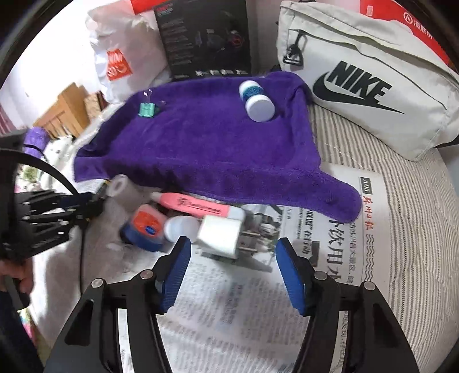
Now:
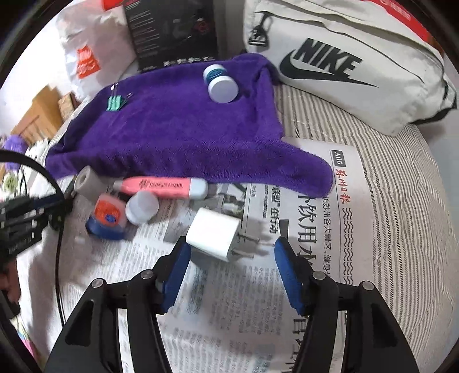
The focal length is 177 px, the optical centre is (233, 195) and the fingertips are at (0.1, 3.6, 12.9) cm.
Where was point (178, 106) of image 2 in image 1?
[214, 121]
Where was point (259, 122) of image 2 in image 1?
[295, 146]
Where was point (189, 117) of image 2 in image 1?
[228, 135]
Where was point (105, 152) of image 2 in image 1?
[143, 162]
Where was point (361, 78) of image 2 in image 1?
[390, 104]
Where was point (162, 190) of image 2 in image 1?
[202, 210]
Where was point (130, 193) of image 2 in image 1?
[169, 207]
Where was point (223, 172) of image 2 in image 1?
[262, 194]
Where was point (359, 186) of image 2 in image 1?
[382, 213]
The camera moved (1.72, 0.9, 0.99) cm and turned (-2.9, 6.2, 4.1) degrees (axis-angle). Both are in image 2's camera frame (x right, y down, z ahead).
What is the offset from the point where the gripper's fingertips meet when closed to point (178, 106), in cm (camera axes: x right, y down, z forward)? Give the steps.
Same point in image 1: (214, 121)
Lens distortion: too large to triangulate
Estimated depth ≈ 21.5 cm
Right of the camera ≈ -7.7 cm
Down from the camera ≈ -12.3 cm
Offset = (right, down, depth) - fingertips = (-7.7, -12.3, 21.5) - (0.1, 3.6, 12.9) = (-7.8, -15.9, 8.6) cm
Is that point where the fingertips would close? no
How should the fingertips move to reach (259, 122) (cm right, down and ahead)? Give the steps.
Same point in image 1: (295, 146)
Lens distortion: too large to triangulate
Estimated depth ≈ 16.7 cm
Right of the camera ≈ 2.6 cm
Down from the camera ≈ -7.3 cm
Offset = (right, down, depth) - fingertips = (2.6, -7.3, 16.7) - (0.1, 3.6, 12.9) = (2.5, -10.9, 3.8) cm
Is that point where the fingertips would close? no
